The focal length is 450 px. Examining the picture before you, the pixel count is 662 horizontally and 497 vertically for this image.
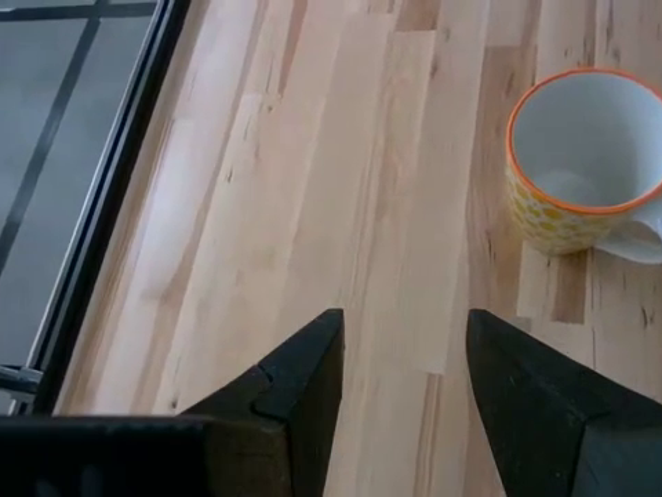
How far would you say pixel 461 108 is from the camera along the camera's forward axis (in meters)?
0.36

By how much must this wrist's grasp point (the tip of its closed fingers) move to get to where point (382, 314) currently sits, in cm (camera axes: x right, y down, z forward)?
(1.9, 2.9, 22.4)

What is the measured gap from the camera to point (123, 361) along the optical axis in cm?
38.7

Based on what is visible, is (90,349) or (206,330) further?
(90,349)

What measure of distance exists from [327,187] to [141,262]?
0.18m

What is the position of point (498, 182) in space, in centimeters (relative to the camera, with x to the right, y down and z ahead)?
(13.0, -5.1, 33.5)

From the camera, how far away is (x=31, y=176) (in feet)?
5.78

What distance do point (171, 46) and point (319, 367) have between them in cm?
50.0

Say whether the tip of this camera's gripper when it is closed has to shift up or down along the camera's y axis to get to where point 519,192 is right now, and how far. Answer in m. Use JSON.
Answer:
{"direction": "up", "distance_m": 0.051}

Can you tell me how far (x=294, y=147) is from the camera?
0.40 metres

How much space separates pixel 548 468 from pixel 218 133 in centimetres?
41.7

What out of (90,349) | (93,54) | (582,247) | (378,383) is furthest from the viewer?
(93,54)

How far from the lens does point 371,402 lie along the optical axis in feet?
1.03

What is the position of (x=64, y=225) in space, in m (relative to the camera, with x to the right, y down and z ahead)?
(-0.923, -0.079, 1.633)

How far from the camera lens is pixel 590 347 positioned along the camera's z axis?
0.28 metres

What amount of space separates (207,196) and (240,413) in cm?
37.3

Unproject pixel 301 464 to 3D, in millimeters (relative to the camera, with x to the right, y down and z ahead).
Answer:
(-4, 30, 63)

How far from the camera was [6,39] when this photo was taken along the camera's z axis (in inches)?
80.83

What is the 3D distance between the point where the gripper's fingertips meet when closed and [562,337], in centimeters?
23.0

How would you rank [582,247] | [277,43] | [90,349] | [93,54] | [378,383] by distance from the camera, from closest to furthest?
[582,247] < [378,383] < [90,349] < [277,43] < [93,54]

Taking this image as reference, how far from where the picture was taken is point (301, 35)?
1.444 ft

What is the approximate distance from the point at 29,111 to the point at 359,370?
2.06 m

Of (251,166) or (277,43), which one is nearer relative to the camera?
(251,166)

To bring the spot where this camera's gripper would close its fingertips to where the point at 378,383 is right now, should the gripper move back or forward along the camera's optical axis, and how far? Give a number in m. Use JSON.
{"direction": "forward", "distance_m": 0.210}

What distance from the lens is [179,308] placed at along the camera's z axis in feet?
1.27

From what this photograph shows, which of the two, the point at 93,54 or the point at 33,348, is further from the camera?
the point at 93,54

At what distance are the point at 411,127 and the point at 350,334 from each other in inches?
7.02
